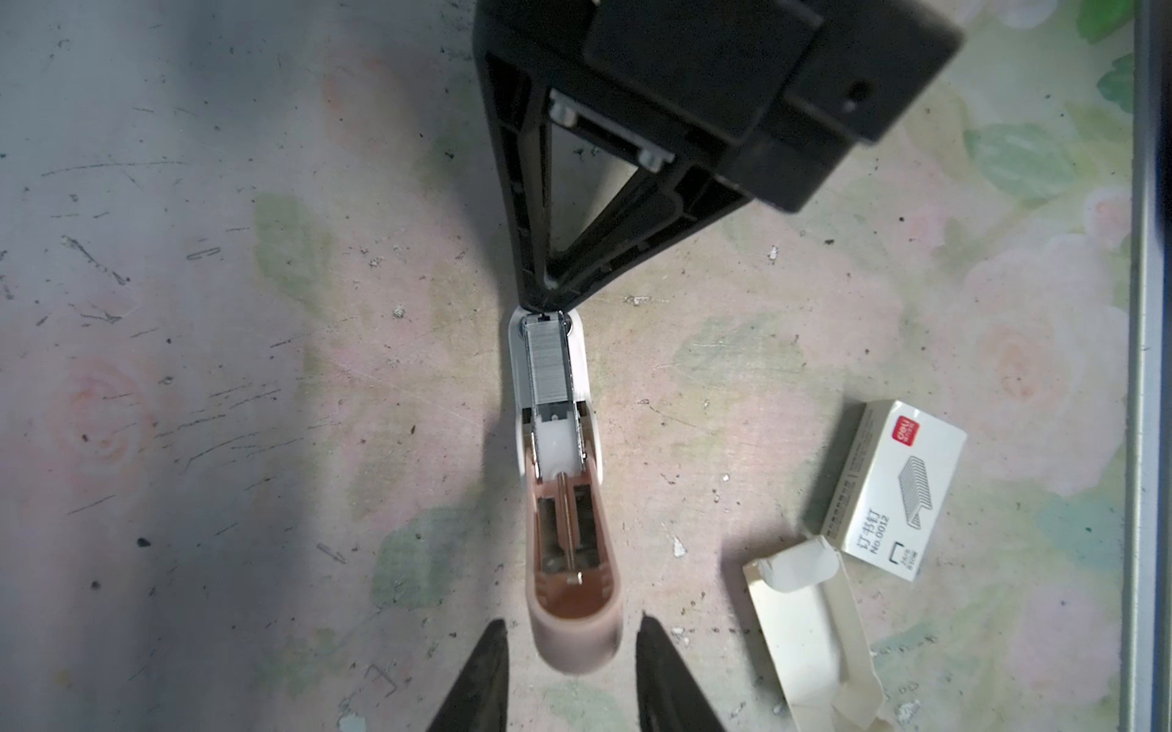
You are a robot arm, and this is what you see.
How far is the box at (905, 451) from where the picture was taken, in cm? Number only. 14.6
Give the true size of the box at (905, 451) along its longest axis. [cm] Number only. 5.4
